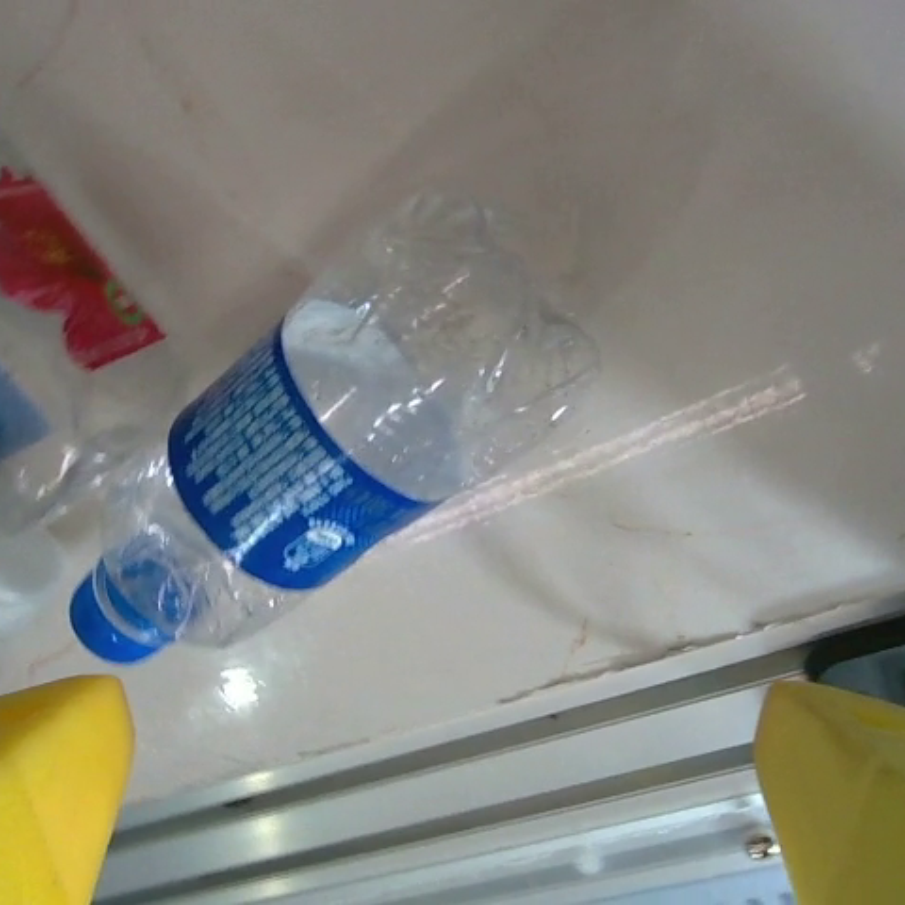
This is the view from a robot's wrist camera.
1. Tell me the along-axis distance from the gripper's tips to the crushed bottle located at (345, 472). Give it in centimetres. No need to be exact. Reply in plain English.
6 centimeters forward.
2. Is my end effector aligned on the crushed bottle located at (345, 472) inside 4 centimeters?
yep
